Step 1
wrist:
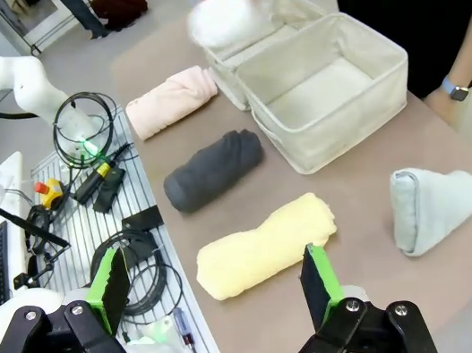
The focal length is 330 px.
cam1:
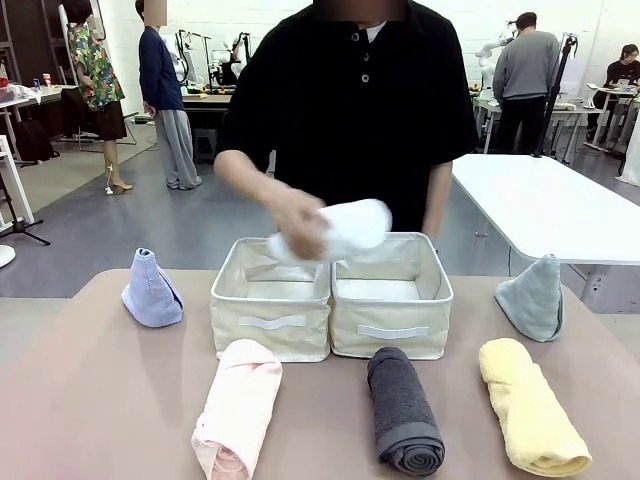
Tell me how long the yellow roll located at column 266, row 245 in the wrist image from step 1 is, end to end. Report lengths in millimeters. 242 millimeters
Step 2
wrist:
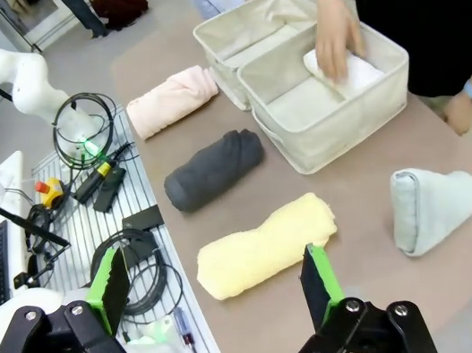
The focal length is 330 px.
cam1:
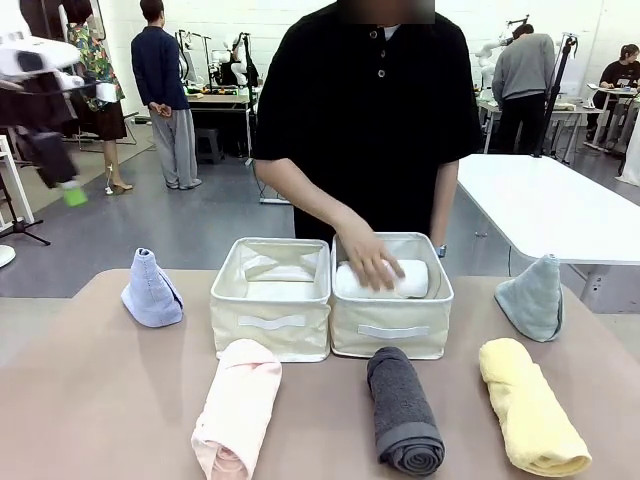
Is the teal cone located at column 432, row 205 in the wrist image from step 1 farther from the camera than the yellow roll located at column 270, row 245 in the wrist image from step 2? no
